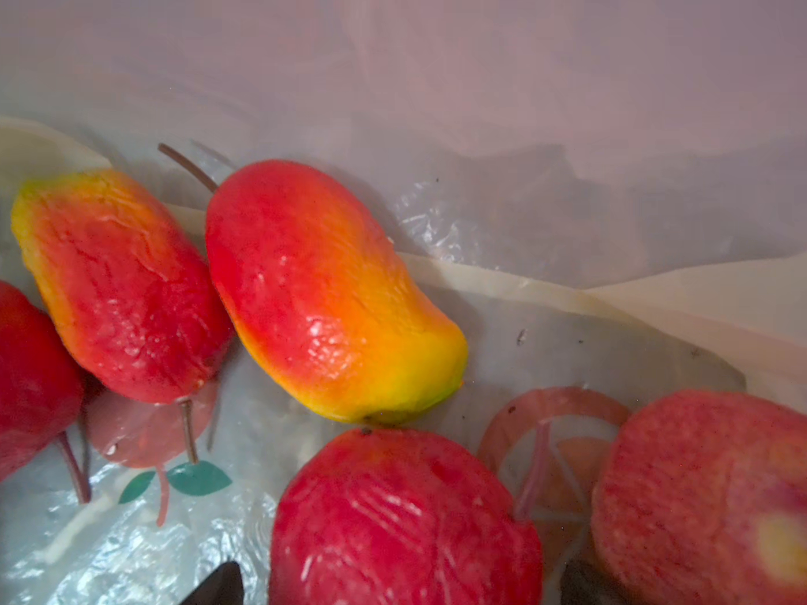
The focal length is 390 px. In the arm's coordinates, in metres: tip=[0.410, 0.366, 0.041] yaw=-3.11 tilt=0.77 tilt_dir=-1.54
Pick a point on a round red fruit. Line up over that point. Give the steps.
Round red fruit: at (405, 528)
Going straight down, the gripper lands at: (404, 576)
Offset right in the image ~ 0.000 m
Offset up in the image ~ 0.012 m
Image right, in the arm's axes = (cos(yaw), sin(yaw)) = (cos(-3.11), sin(-3.11)) = (-1.000, -0.032)
Image up, in the arm's axes = (-sin(yaw), cos(yaw)) = (0.032, -1.000)
Move = offset right * image right + offset up * image up = 0.000 * (-1.000, -0.032) + 0.012 * (0.032, -1.000) = (0.000, -0.012) m
New position = tip + move = (0.410, 0.366) + (0.000, -0.012) = (0.410, 0.354) m
Length of the move = sqrt(0.000**2 + (-0.012)**2) = 0.012 m
Lined up before moving (within 0.02 m)? 0.012 < 0.02, so yes
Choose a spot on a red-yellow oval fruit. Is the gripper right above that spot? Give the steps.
Red-yellow oval fruit: at (123, 288)
Going straight down, the gripper lands at: (404, 576)
Offset right in the image ~ -0.072 m
Offset up in the image ~ 0.064 m
Image right, in the arm's axes = (cos(yaw), sin(yaw)) = (cos(-3.11), sin(-3.11)) = (-1.000, -0.032)
Image up, in the arm's axes = (-sin(yaw), cos(yaw)) = (0.032, -1.000)
Move = offset right * image right + offset up * image up = -0.072 * (-1.000, -0.032) + 0.064 * (0.032, -1.000) = (0.074, -0.062) m
New position = tip + move = (0.410, 0.366) + (0.074, -0.062) = (0.484, 0.304) m
Length of the move = sqrt(0.074**2 + (-0.062)**2) = 0.097 m
Lined up (within 0.02 m)? 0.097 >= 0.02, so no
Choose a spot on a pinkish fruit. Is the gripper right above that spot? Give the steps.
Pinkish fruit: at (757, 539)
Going straight down, the gripper lands at: (404, 576)
Offset right in the image ~ 0.067 m
Offset up in the image ~ 0.011 m
Image right, in the arm's axes = (cos(yaw), sin(yaw)) = (cos(-3.11), sin(-3.11)) = (-1.000, -0.032)
Image up, in the arm's axes = (-sin(yaw), cos(yaw)) = (0.032, -1.000)
Move = offset right * image right + offset up * image up = 0.067 * (-1.000, -0.032) + 0.011 * (0.032, -1.000) = (-0.067, -0.013) m
New position = tip + move = (0.410, 0.366) + (-0.067, -0.013) = (0.343, 0.353) m
Length of the move = sqrt((-0.067)**2 + (-0.013)**2) = 0.068 m
Lined up (within 0.02 m)? 0.068 >= 0.02, so no
